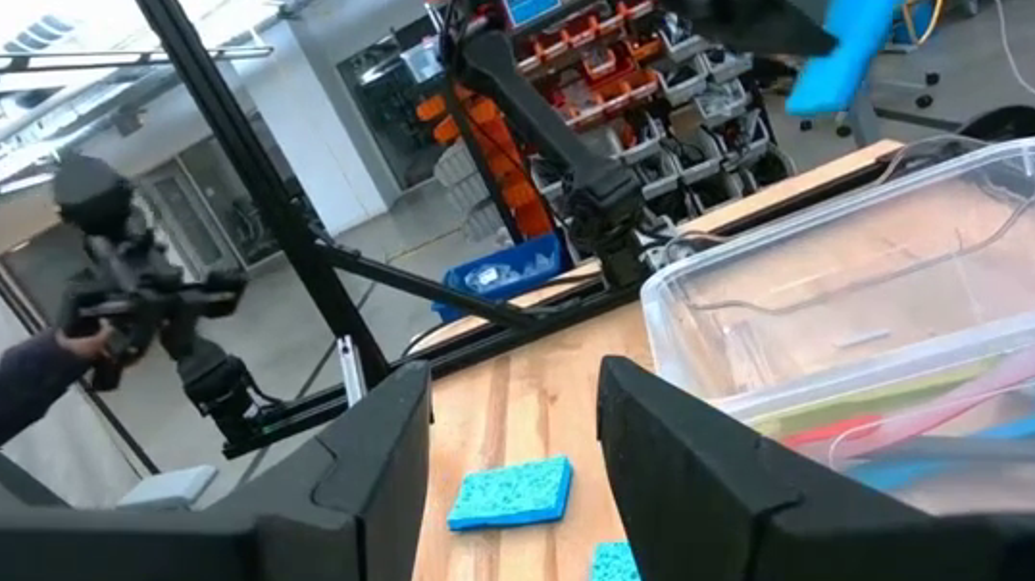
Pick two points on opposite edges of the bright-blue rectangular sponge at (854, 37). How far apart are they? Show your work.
Physical size ≈ 4.2 cm
Edge pixels: (824, 25), (879, 48)
Apparent size = √((879 - 824)² + (48 - 25)²) = 60 px
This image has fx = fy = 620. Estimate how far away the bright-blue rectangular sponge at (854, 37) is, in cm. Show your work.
Depth = focal length · physical size / apparent size = 620 · 4.2 / 60 = 43.4 cm
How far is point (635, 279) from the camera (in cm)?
77.2
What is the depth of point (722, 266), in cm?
43.6
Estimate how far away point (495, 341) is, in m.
0.82
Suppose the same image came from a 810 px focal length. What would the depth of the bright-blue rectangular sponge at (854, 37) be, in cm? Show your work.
Depth = focal length · physical size / apparent size = 810 · 4.2 / 60 = 56.7 cm
